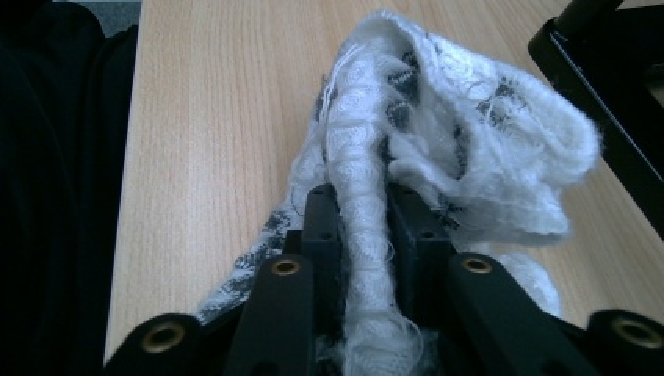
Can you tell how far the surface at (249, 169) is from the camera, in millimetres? Approximately 127 millimetres
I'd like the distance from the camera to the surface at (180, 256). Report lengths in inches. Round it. Approximately 4 inches
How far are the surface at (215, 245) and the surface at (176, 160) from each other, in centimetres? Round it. Approximately 4 centimetres
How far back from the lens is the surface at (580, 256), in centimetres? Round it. Approximately 13 centimetres
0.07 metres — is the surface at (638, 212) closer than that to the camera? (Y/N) N
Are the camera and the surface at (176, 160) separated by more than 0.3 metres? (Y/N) N
